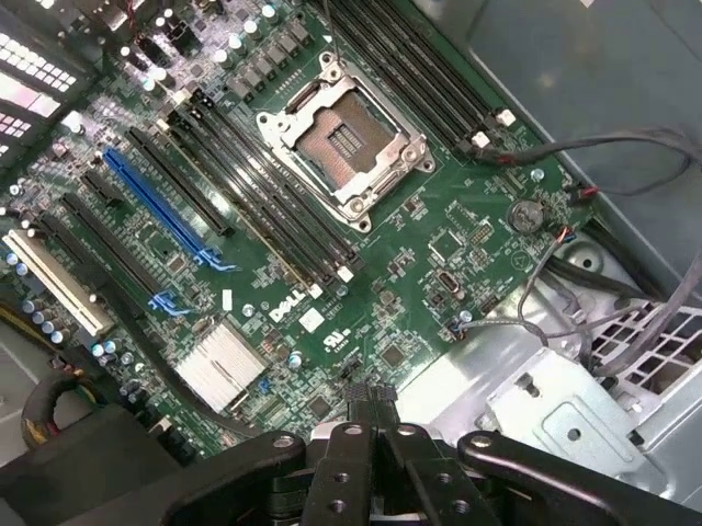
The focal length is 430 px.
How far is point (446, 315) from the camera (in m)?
0.28
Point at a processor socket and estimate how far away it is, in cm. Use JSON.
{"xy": [340, 134], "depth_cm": 27.8}
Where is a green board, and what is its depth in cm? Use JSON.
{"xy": [442, 221], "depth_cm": 28.0}
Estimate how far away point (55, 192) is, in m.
0.29
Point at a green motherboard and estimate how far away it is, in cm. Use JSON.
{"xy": [442, 252], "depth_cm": 28.1}
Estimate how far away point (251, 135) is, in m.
0.28
